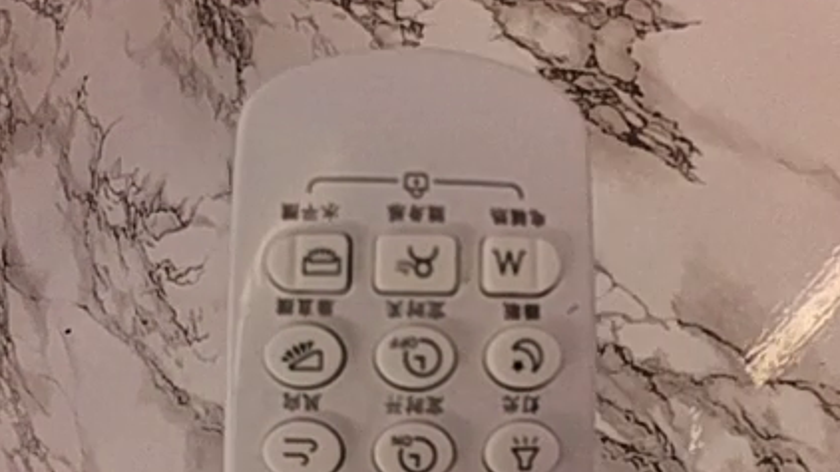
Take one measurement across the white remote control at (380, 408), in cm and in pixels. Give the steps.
Real size ≈ 4.4 cm
Edges: (227, 408), (594, 408)
Size in the image = 594 - 227 = 367 px
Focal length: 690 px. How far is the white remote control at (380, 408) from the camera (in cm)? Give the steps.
Depth = focal length × real size / size in the image = 690 × 4.4 / 367 = 8.3 cm
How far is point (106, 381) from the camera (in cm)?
32.0
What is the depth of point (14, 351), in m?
0.36
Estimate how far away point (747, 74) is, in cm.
20.1
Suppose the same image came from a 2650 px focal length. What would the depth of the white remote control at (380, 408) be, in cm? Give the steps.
Depth = focal length × real size / size in the image = 2650 × 4.4 / 367 = 31.8 cm
